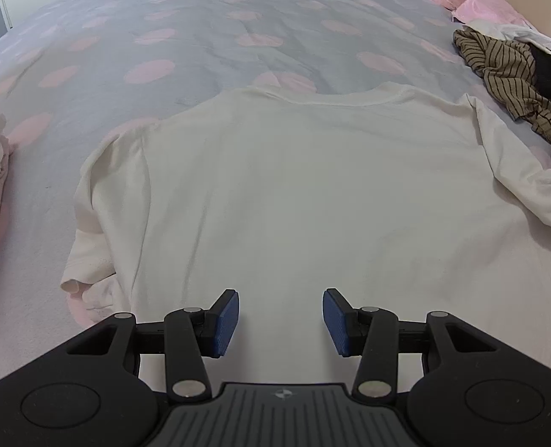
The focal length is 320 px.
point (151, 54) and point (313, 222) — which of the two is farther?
point (151, 54)

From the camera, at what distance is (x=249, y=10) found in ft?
1.78

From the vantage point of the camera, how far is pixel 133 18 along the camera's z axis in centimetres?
54.0

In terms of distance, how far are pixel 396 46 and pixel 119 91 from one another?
453 mm

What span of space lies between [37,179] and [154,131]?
0.451 ft

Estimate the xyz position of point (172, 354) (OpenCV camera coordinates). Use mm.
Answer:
(-27, 34, 74)

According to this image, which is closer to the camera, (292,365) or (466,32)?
(292,365)

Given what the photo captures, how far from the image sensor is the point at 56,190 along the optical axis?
0.25m

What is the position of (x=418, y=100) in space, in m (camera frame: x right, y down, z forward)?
(0.185, -0.160, 0.360)

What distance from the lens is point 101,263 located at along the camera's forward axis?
7.36 inches

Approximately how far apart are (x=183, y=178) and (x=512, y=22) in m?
1.13

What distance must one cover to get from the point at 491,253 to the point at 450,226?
4.7 cm

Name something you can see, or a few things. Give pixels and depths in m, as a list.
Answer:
- dotted bedcover (196,23): 0.491 m
- brown striped garment (514,77): 0.384 m
- cream T-shirt (302,193): 0.256 m

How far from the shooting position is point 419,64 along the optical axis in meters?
0.43

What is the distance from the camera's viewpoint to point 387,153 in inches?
11.49

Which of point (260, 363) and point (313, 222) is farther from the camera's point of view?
point (313, 222)

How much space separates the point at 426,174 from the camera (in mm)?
278

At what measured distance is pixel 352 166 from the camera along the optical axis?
0.28 meters
